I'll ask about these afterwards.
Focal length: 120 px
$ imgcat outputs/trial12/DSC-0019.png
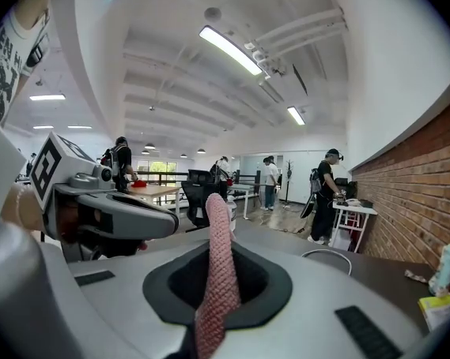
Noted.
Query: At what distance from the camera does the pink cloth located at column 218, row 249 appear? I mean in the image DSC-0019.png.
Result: 0.08 metres
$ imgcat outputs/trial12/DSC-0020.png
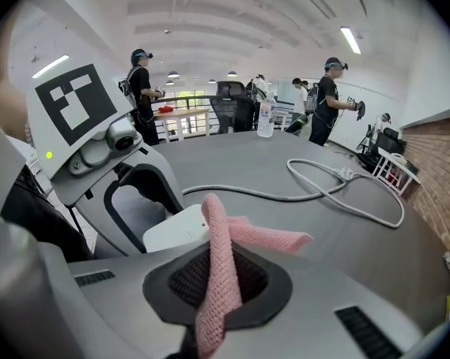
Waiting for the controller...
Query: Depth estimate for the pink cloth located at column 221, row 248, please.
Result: 0.08 metres
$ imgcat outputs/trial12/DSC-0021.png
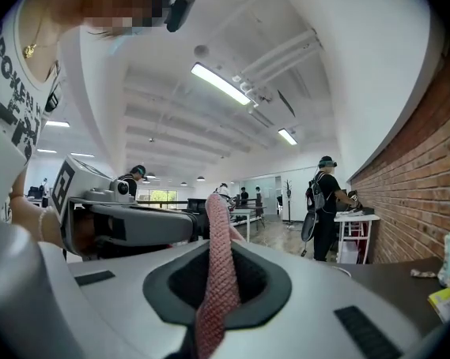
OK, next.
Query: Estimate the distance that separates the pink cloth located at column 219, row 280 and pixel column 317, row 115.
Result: 4.21 metres
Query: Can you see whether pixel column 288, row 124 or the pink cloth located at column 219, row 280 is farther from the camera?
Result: Pixel column 288, row 124
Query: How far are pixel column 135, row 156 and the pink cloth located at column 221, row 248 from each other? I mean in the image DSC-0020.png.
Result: 0.13 metres
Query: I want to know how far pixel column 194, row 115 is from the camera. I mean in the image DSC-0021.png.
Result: 3.17 metres
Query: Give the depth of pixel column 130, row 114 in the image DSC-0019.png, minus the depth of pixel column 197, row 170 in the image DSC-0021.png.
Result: -2.16 metres
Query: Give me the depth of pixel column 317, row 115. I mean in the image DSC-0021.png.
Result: 2.71 metres
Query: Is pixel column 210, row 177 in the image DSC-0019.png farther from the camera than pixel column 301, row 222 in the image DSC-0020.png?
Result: Yes
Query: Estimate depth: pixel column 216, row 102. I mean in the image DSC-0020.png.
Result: 1.23 metres
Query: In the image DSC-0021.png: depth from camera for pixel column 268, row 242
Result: 2.87 metres
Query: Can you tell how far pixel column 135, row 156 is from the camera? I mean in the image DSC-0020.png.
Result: 0.11 metres
